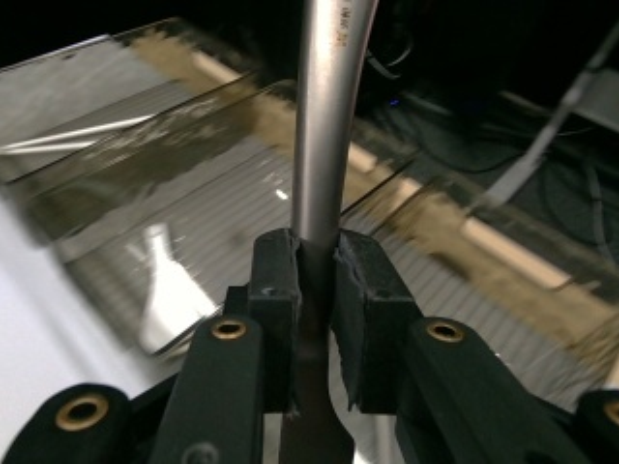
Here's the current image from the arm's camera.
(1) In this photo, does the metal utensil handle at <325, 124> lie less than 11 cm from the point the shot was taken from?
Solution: yes
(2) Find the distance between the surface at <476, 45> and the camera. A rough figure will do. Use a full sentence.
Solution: The surface at <476, 45> appears at a camera distance of 141 cm.
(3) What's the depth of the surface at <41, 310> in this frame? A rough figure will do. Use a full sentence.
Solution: The surface at <41, 310> has a depth from the camera of 30 cm.
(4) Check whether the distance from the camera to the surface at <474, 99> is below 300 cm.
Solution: yes
